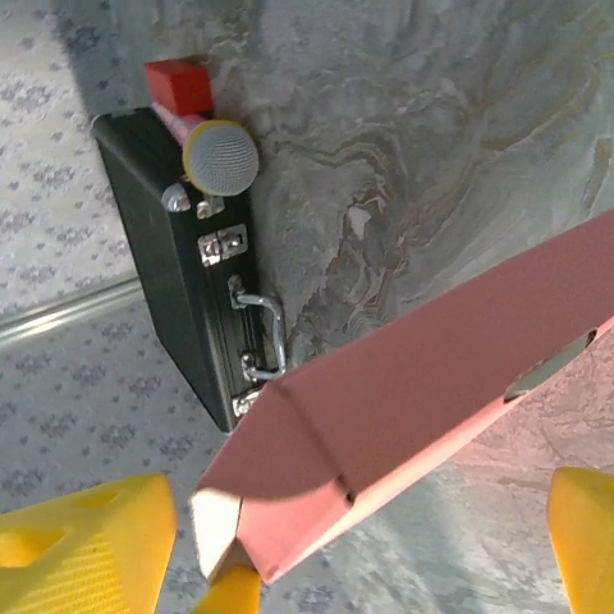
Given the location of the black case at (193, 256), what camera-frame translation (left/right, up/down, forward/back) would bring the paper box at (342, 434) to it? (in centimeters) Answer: 12.5 cm to the left, 6.6 cm up, 29.4 cm forward
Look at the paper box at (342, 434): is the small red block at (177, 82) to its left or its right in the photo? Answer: left
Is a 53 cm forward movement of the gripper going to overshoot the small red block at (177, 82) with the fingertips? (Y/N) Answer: Y
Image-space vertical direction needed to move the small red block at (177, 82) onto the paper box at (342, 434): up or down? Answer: down
